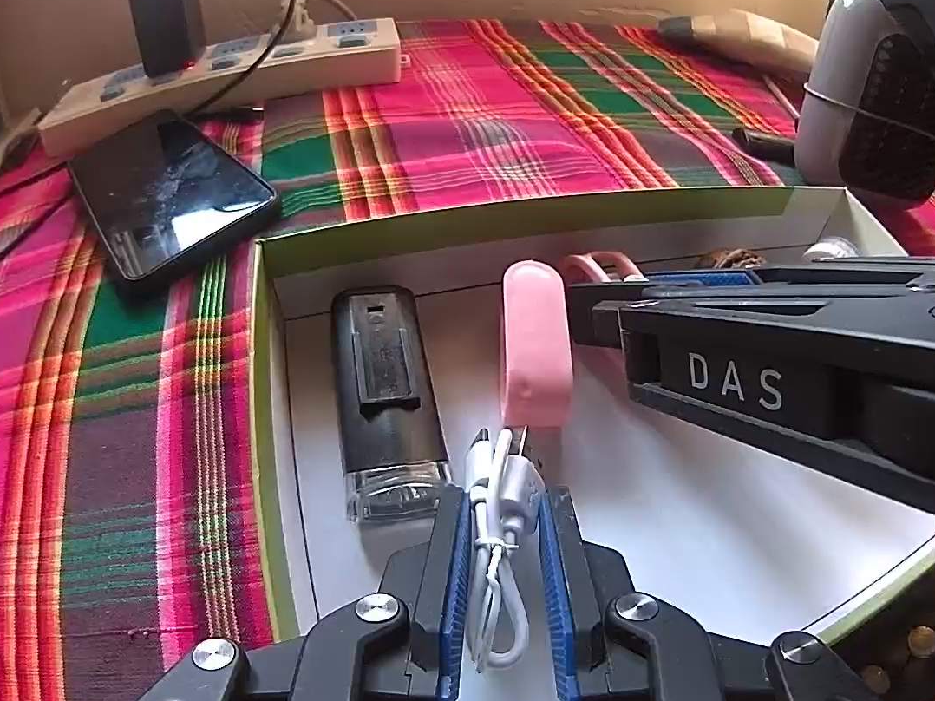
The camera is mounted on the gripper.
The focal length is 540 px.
(1) Can I get the width of the pink case at column 534, row 371? Roughly is fine.
Solution: approximately 0.02 m
(2) quick check: the power strip or the pink case at column 534, row 371 closer to cam?
Solution: the pink case
(3) Estimate the true distance between the pink case at column 534, row 371 and the power strip at column 346, row 55. Roughly is fine.
Solution: approximately 0.25 m
